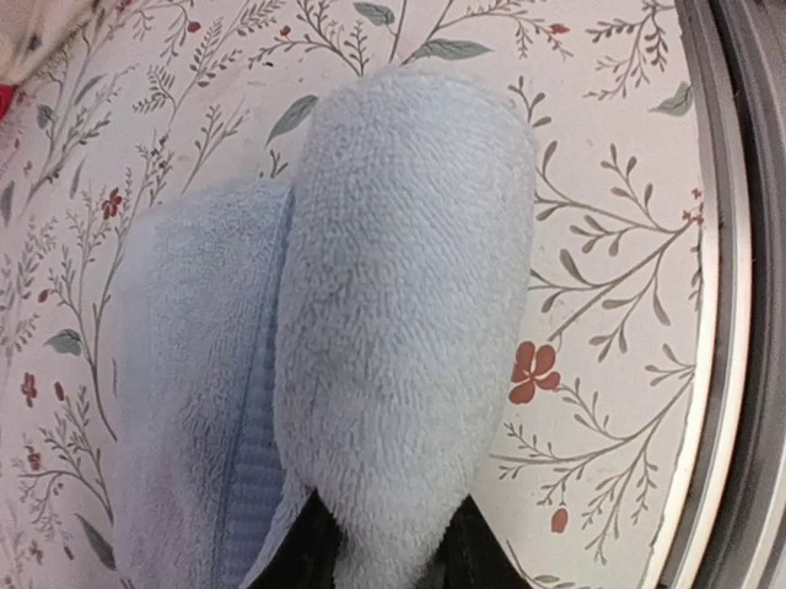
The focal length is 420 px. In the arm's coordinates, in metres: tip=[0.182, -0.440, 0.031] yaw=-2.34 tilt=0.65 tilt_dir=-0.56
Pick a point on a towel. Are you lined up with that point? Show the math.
Towel: pixel (405, 275)
Where the gripper would land if lowered straight down: (390, 500)
Gap right in the image ≈ 0.007 m
Gap up in the image ≈ 0.050 m
Image right, in the arm's axes = (cos(yaw), sin(yaw)) = (cos(-2.34), sin(-2.34)) = (-0.696, -0.718)
Image up, in the arm's axes = (-sin(yaw), cos(yaw)) = (0.718, -0.696)
Move = gap right × image right + gap up × image up = 0.007 × (-0.696, -0.718) + 0.050 × (0.718, -0.696) = (0.031, -0.040) m
Goal = tip + move = (0.182, -0.440) + (0.031, -0.040) = (0.213, -0.480) m
Distance to move = √(0.031² + (-0.040)²) = 0.051 m
Lined up (within 0.02 m)? 0.051 ≥ 0.02, so no
